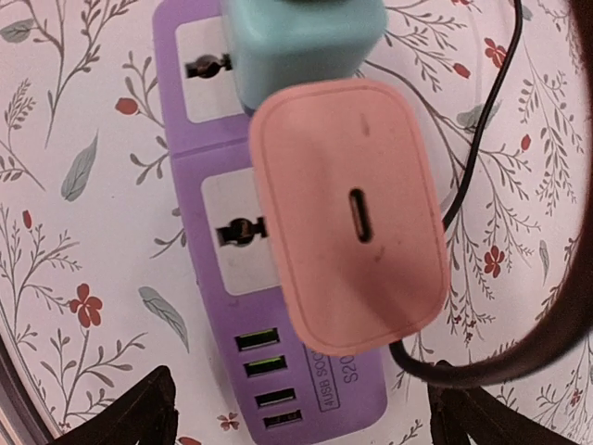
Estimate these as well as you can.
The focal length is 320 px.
(1) Suppose the purple power strip @ column 318, row 398 and the pale blue adapter block @ column 284, row 42 were shifted, keeping their distances from the camera, so it looked straight through both. Which would be at the back, the purple power strip @ column 318, row 398 or the pale blue adapter block @ column 284, row 42?
(a) the purple power strip (b) the pale blue adapter block
Solution: a
(2) Suppose you list the objects from nearest to farthest relative to the camera. Is the purple power strip @ column 318, row 398 listed earlier than the pale blue adapter block @ column 284, row 42?
(a) yes (b) no
Solution: b
